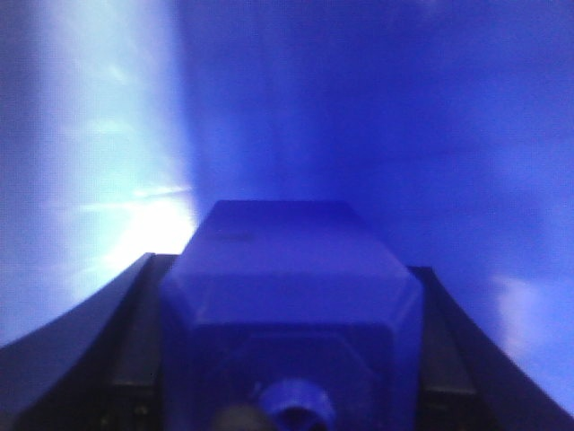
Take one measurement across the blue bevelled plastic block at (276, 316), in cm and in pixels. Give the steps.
True span ≈ 4.3 cm
Endpoints: (162, 316), (421, 316)
Apparent span = 421 - 162 = 259 px
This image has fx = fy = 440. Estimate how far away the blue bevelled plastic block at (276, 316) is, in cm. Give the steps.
Distance = focal length × true span / apparent span = 440 × 4.3 / 259 = 7.3 cm
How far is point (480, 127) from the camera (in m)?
0.198
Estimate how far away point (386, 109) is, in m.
0.200
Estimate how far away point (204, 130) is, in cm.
20.1
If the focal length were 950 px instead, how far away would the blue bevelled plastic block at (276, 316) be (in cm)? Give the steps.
Distance = focal length × true span / apparent span = 950 × 4.3 / 259 = 15.8 cm
